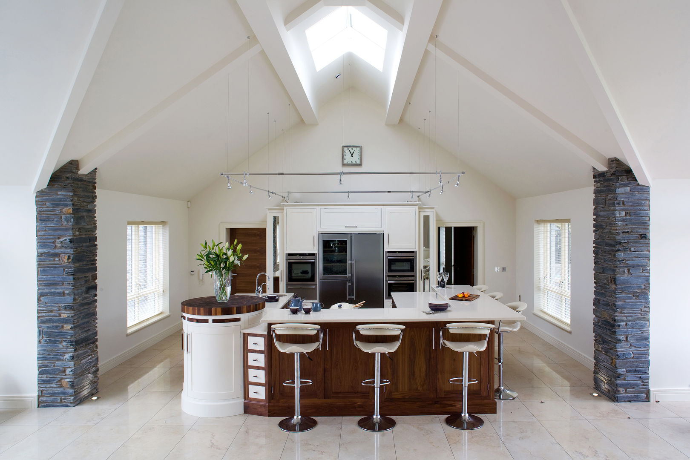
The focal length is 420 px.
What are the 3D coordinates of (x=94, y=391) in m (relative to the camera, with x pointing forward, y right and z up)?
(4.74, -2.82, -1.81)

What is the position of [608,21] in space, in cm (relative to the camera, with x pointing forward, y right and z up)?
(297, 186, 147)

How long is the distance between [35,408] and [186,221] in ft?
13.5

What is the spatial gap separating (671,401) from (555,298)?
93.9 inches

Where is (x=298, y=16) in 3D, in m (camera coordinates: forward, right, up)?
(4.27, -0.47, 2.16)

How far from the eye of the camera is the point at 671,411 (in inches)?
168

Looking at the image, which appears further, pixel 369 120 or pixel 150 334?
pixel 369 120

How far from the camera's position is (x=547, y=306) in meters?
7.08

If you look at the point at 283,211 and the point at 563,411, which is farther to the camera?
the point at 283,211

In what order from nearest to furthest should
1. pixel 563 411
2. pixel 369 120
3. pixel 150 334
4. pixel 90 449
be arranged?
pixel 90 449
pixel 563 411
pixel 150 334
pixel 369 120

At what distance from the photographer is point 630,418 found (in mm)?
4082

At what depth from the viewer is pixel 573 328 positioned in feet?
19.5

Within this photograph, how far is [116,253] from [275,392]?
3.13 m

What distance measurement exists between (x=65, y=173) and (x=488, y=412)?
4952 millimetres

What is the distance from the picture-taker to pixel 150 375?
5.37m

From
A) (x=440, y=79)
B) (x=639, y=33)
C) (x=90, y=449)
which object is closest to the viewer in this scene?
(x=639, y=33)

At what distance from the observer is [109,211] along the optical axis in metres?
5.59

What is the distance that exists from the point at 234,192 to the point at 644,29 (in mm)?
6611

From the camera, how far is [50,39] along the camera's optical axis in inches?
119

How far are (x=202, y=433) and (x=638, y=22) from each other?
15.6ft

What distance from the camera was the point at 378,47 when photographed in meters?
5.58

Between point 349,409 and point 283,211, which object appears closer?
point 349,409

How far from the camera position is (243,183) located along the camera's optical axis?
4707 mm
